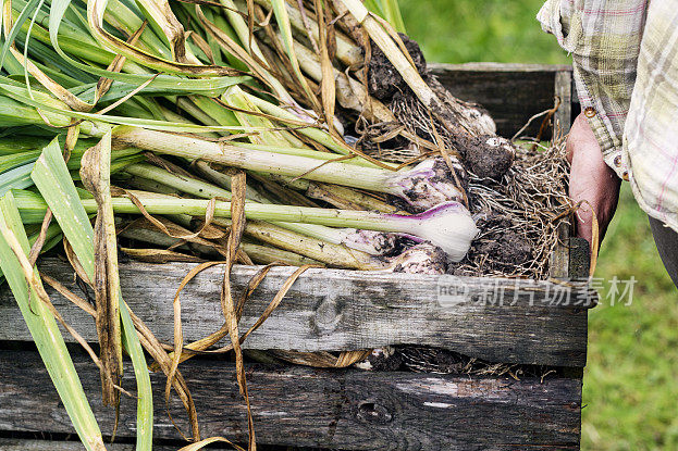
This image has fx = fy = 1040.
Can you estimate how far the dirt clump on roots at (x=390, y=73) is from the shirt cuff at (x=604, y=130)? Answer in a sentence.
My estimate is 21.0 cm.
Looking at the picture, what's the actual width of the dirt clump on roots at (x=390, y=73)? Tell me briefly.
Around 5.4 cm, I'd say.
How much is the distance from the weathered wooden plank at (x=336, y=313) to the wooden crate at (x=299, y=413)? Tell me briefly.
roughly 9.3 cm
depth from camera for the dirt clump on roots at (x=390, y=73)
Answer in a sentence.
The camera is 92.5 cm from the dirt clump on roots at (x=390, y=73).
